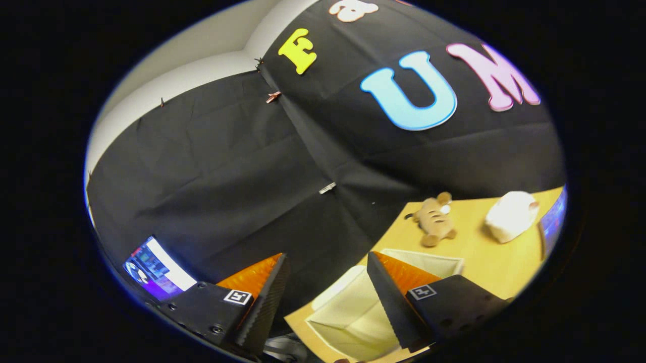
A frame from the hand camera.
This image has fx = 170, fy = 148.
camera to pixel (329, 250) distance pls
In cm, please. A rough figure will do. Number only.
85

camera to the brown plush toy at (434, 219) distance pls
In cm, please. A rough figure will do. Number only.
44

camera to pixel (407, 75) distance pls
In cm, please. A rough figure will do. Number only.
41

camera to pixel (432, 179) distance pls
In cm, please. A rough figure will do. Number only.
62

